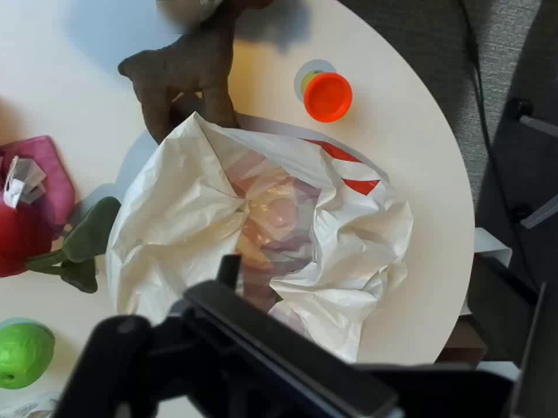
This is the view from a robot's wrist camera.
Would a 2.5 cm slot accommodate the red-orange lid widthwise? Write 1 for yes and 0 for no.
0

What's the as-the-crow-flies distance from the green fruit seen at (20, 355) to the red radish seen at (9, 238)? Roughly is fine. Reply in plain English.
I get 21 cm.

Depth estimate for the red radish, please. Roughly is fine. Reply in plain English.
Around 42 cm.

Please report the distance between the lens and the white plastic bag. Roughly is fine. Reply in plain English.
44 cm, roughly.

